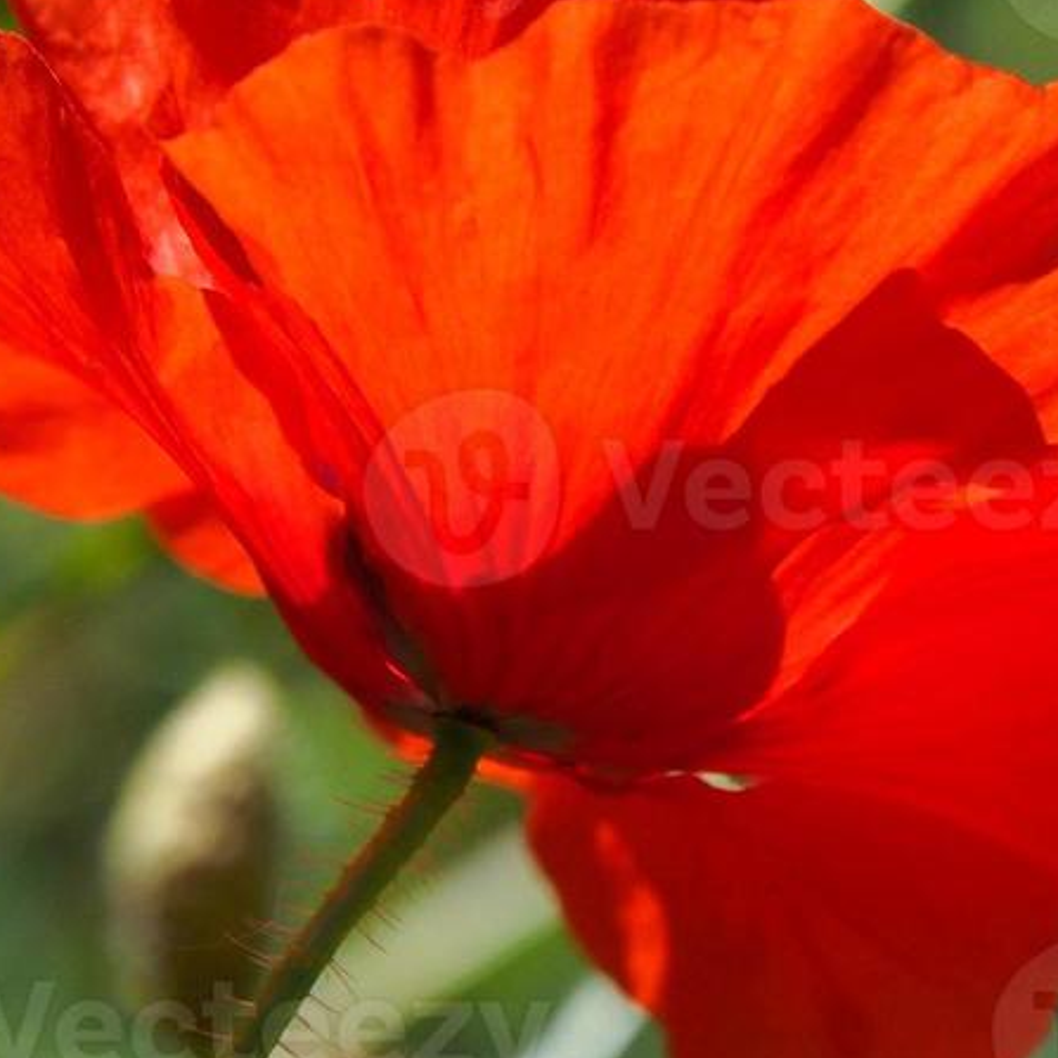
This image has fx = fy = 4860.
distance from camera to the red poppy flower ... 186 mm
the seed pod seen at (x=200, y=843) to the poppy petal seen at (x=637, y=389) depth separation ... 53 mm
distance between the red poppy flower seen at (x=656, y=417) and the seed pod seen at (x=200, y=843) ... 59 mm
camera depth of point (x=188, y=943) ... 237 mm
